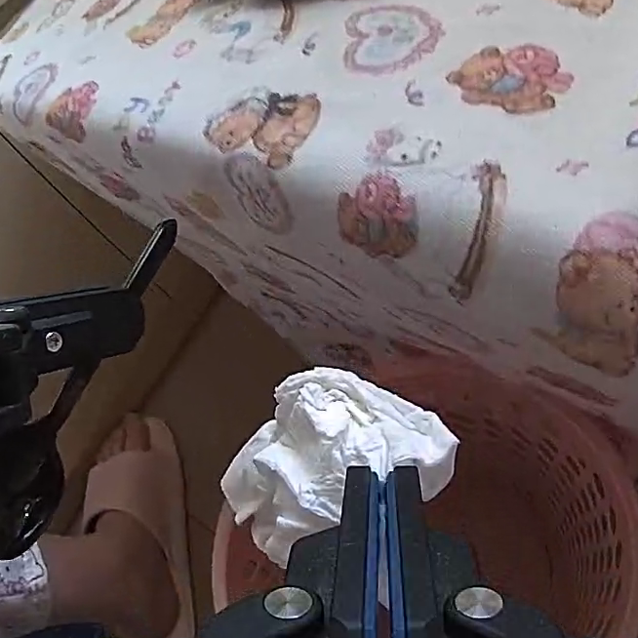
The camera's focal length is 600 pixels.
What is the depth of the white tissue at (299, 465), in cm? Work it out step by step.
Real size: about 5.3 cm
Opposite edges: (227, 500), (422, 408)
Apparent size = sqrt((422 - 227)^2 + (500 - 408)^2) = 216 px
Distance = focal length * real size / apparent size = 600 * 5.3 / 216 = 14.7 cm
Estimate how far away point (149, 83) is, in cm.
19.4
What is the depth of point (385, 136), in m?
0.152
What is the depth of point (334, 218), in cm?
15.5
